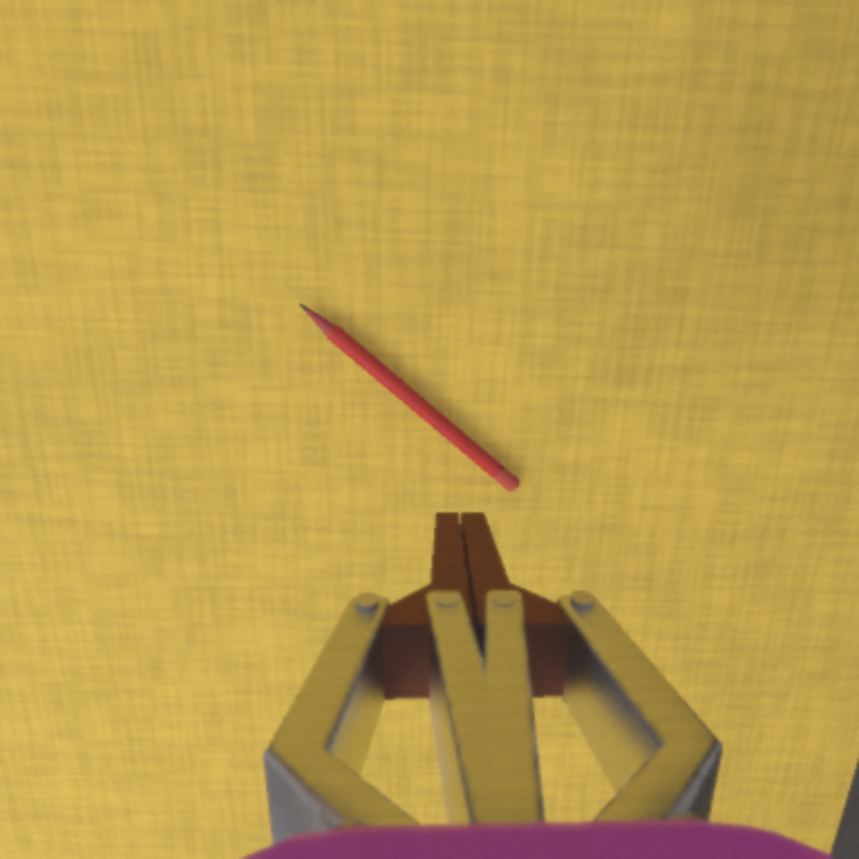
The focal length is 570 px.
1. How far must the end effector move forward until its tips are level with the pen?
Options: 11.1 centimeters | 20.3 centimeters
11.1 centimeters
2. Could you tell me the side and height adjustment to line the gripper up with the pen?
1.3 centimeters left; 1.0 centimeters up
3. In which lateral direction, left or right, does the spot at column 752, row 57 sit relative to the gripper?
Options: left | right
right
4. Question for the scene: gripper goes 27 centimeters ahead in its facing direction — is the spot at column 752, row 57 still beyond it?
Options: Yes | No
No
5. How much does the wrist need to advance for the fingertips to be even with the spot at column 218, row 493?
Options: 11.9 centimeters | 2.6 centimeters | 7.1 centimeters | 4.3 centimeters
11.9 centimeters
